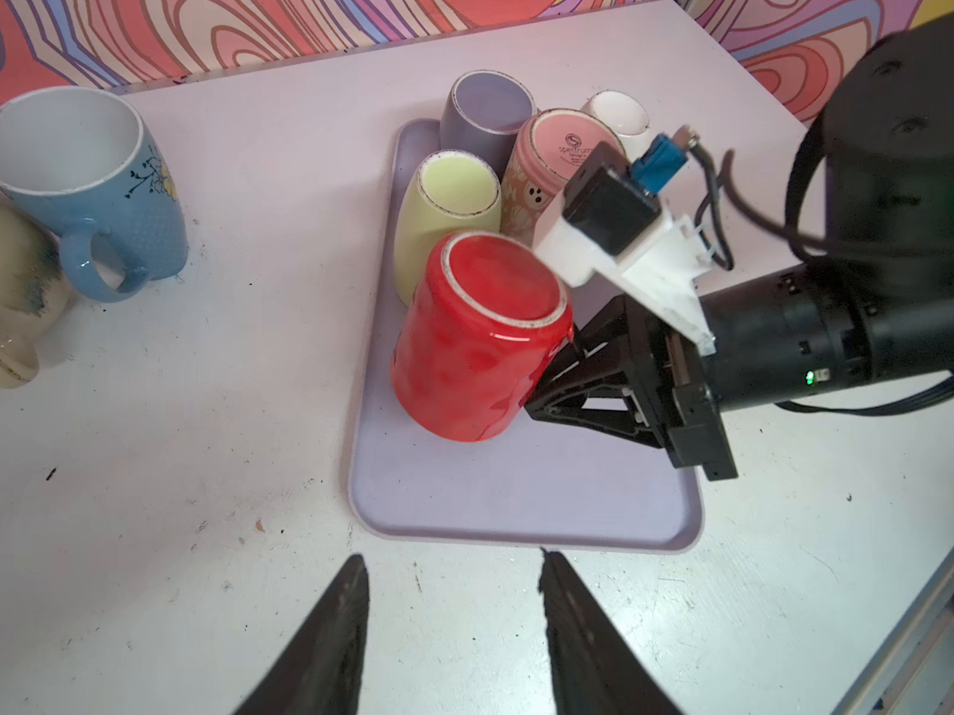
<question>Assuming the fingertips can cover 500 mm in a straight line, is the lavender plastic tray located at x=554, y=485 close enough for them to reach?
[1] No
[2] Yes</question>
<answer>2</answer>
<question>i'm wondering: would 200 mm forward take the fingertips past the red mug located at x=486, y=331?
[1] Yes
[2] No</question>
<answer>1</answer>
<question>Taking the red mug located at x=486, y=331 as the fixed target, in which direction, right or left, must the blue floral mug located at x=68, y=152 travel within the frame?
[1] right
[2] left</question>
<answer>1</answer>
<question>Destination is the red mug located at x=486, y=331. Moving the blue floral mug located at x=68, y=152 there: closer to the camera or farther from the camera?
[1] closer
[2] farther</question>
<answer>1</answer>
